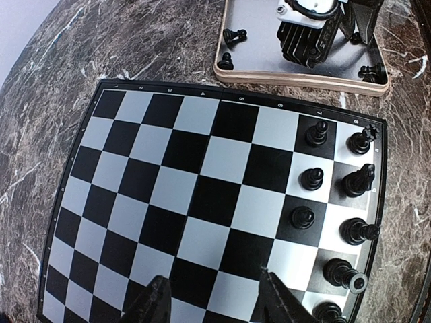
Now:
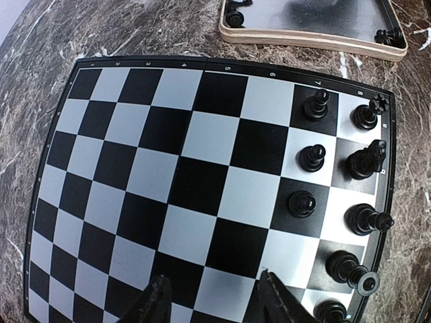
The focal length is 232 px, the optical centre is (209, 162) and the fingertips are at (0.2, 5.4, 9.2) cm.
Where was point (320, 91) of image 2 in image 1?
[321, 122]
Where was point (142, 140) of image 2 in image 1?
[164, 159]
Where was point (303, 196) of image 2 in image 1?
[304, 211]
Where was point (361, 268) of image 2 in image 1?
[352, 271]
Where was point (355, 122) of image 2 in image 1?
[351, 147]
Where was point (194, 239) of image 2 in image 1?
[209, 247]
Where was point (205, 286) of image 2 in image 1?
[217, 288]
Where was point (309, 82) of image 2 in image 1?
[311, 112]
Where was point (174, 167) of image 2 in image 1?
[194, 184]
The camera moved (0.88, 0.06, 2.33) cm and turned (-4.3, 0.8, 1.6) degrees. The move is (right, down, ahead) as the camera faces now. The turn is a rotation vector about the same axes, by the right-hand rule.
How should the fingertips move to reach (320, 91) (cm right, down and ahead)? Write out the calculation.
Match in image 1: (321, 122)
Lens distortion: too large to triangulate
Depth by eye ≈ 11.4 cm
Right of the camera ≈ 6.1 cm
Down from the camera ≈ -3.9 cm
Offset = (right, down, depth) - fingertips = (6.1, -3.9, 11.4) - (0.2, 5.4, 9.2) = (5.9, -9.3, 2.2) cm
Would the fingertips close on that exact spot? no
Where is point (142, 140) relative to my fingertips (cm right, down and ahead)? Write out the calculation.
Match in image 1: (164, 159)
Lens distortion: too large to triangulate
Depth by eye ≈ 15.5 cm
Right of the camera ≈ -4.7 cm
Down from the camera ≈ -1.5 cm
Offset = (right, down, depth) - fingertips = (-4.7, -1.5, 15.5) - (0.2, 5.4, 9.2) = (-4.9, -6.9, 6.3) cm
Would the fingertips close on that exact spot? no
